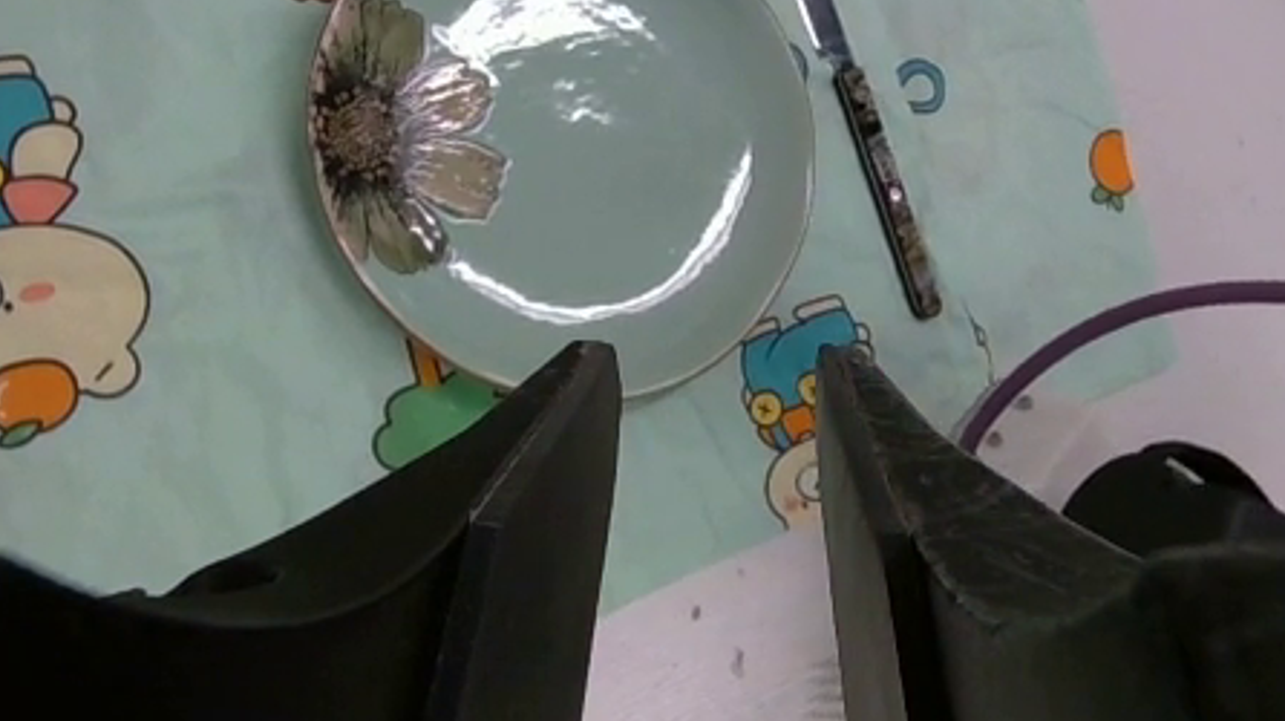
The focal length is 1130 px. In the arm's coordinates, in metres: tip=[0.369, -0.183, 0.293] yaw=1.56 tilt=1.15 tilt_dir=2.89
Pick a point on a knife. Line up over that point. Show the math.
Knife: pixel (903, 232)
Where the gripper would land: (374, 430)
Offset right in the image ≈ 0.222 m
Offset up in the image ≈ 0.089 m
Image right, in the arm's axes = (cos(yaw), sin(yaw)) = (cos(1.56), sin(1.56)) = (0.011, 1.000)
Image up, in the arm's axes = (-sin(yaw), cos(yaw)) = (-1.000, 0.011)
Move = offset right × image right + offset up × image up = 0.222 × (0.011, 1.000) + 0.089 × (-1.000, 0.011) = (-0.087, 0.223) m
Target = tip + move = (0.369, -0.183) + (-0.087, 0.223) = (0.282, 0.040) m
Distance to move = √((-0.087)² + 0.223²) = 0.239 m
Lined up already (within 0.02 m)? 0.239 ≥ 0.02, so no
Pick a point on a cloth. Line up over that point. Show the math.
Cloth: pixel (108, 356)
Where the gripper would land: (374, 430)
Offset right in the image ≈ -0.084 m
Offset up in the image ≈ 0.023 m
Image right, in the arm's axes = (cos(yaw), sin(yaw)) = (cos(1.56), sin(1.56)) = (0.011, 1.000)
Image up, in the arm's axes = (-sin(yaw), cos(yaw)) = (-1.000, 0.011)
Move = offset right × image right + offset up × image up = -0.084 × (0.011, 1.000) + 0.023 × (-1.000, 0.011) = (-0.024, -0.084) m
Target = tip + move = (0.369, -0.183) + (-0.024, -0.084) = (0.345, -0.267) m
Distance to move = √((-0.024)² + (-0.084)²) = 0.087 m
Lined up already (within 0.02 m)? 0.087 ≥ 0.02, so no
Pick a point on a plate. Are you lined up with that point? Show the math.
Plate: pixel (563, 139)
Where the gripper would land: (374, 430)
Offset right in the image ≈ 0.064 m
Offset up in the image ≈ 0.112 m
Image right, in the arm's axes = (cos(yaw), sin(yaw)) = (cos(1.56), sin(1.56)) = (0.011, 1.000)
Image up, in the arm's axes = (-sin(yaw), cos(yaw)) = (-1.000, 0.011)
Move = offset right × image right + offset up × image up = 0.064 × (0.011, 1.000) + 0.112 × (-1.000, 0.011) = (-0.111, 0.065) m
Target = tip + move = (0.369, -0.183) + (-0.111, 0.065) = (0.258, -0.118) m
Distance to move = √((-0.111)² + 0.065²) = 0.129 m
Lined up (within 0.02 m)? 0.129 ≥ 0.02, so no
